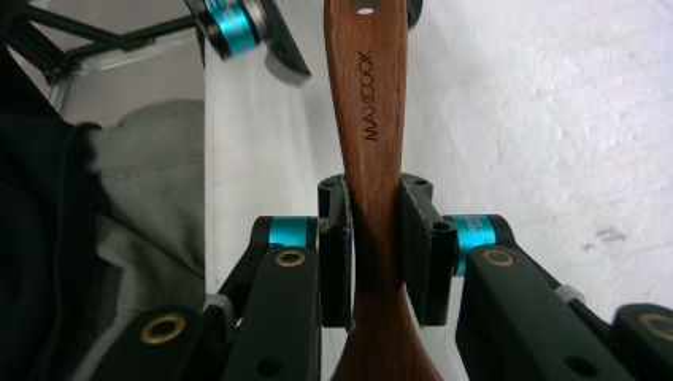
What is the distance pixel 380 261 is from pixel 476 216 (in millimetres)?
27

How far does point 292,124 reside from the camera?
18.4 centimetres

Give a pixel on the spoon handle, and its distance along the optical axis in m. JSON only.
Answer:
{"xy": [369, 119], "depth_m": 0.088}

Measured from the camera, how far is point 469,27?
7.58 inches

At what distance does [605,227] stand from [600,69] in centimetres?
8.3

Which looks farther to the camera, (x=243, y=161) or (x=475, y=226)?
(x=243, y=161)

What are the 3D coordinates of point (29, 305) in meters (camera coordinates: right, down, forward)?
(-0.173, 0.065, 0.193)

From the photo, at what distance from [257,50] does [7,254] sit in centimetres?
19.2

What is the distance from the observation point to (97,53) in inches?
55.36

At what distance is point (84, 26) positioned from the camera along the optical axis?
128.4 cm

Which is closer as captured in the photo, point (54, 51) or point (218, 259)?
point (218, 259)

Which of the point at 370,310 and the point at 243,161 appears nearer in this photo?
the point at 370,310

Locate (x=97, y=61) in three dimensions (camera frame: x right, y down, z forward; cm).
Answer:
(-97.2, -52.1, 138.9)

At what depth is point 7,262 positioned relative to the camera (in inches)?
7.82

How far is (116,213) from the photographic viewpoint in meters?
0.253

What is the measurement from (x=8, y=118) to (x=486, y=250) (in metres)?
0.376

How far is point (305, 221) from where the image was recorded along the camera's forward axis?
8.2cm

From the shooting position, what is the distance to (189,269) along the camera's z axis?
0.267m
